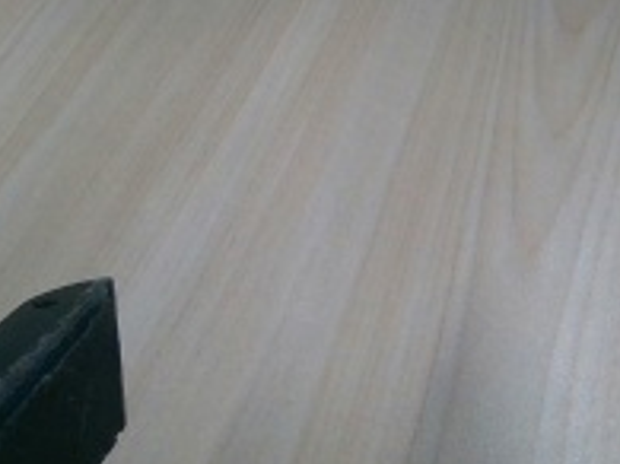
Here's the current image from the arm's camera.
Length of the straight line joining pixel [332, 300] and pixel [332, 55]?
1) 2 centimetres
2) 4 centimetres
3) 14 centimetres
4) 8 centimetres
4
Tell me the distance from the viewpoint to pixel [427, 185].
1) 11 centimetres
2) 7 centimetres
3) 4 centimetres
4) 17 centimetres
4
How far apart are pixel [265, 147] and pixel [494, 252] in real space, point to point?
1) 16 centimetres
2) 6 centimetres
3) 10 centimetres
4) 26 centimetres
2
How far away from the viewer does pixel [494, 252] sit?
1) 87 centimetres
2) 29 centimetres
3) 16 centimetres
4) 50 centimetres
3
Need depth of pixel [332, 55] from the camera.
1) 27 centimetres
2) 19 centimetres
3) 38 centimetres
2
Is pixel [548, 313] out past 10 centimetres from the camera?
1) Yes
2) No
1
